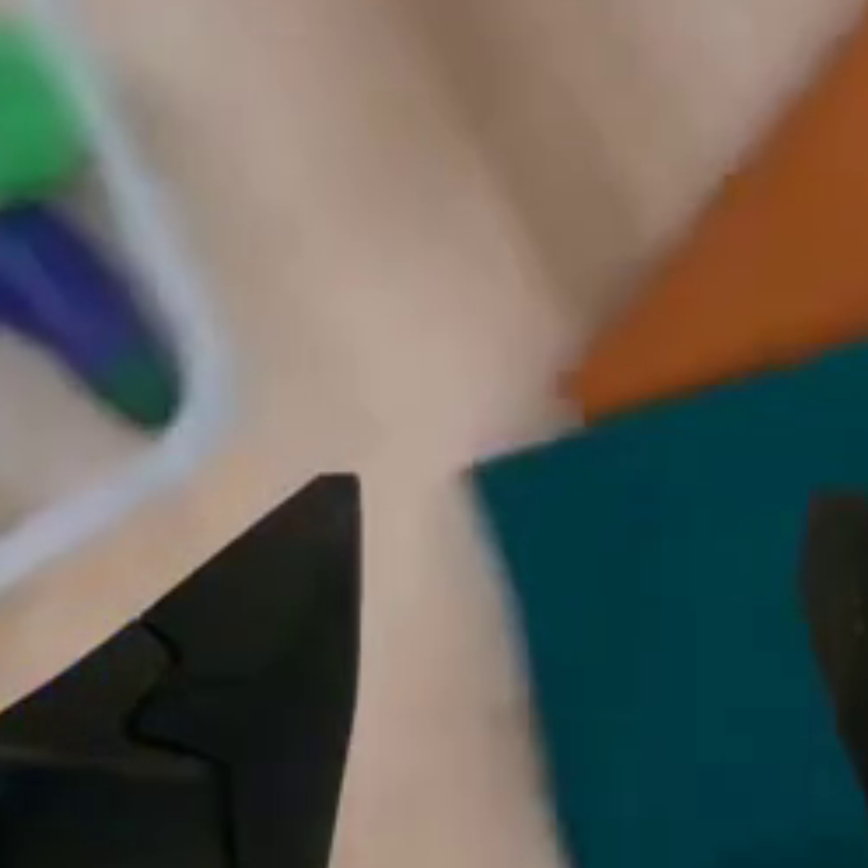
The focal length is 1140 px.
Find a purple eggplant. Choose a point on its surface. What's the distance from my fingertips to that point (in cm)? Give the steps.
Where the fingertips would meet: at (573, 535), depth ≈ 10.9 cm
Purple eggplant: at (40, 278), depth ≈ 28.8 cm
Forward = object depth - fingertip depth = 28.8 - 10.9 = 17.9 cm
Right of the fingertips ≈ -11.8 cm
Down from the fingertips ≈ -3.4 cm
Straight-line distance = sqrt(forward^2 + right^2 + down^2) = sqrt(17.9^2 + (-11.8)^2 + (-3.4)^2) = 21.7 cm
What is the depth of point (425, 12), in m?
0.326
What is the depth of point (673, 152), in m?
0.307
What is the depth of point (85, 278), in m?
0.289
